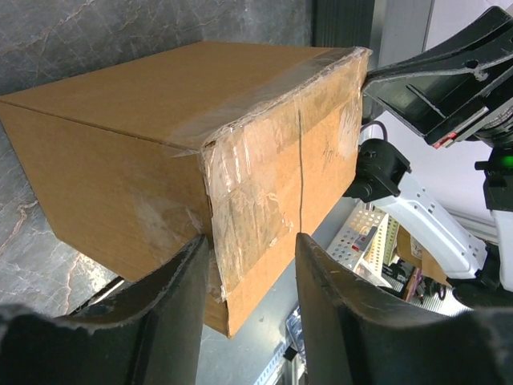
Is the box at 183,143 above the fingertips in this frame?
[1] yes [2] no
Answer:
[1] yes
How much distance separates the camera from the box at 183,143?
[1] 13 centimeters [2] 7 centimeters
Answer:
[1] 13 centimeters
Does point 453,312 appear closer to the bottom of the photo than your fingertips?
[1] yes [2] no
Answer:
[1] yes
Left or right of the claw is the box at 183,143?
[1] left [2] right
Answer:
[1] left
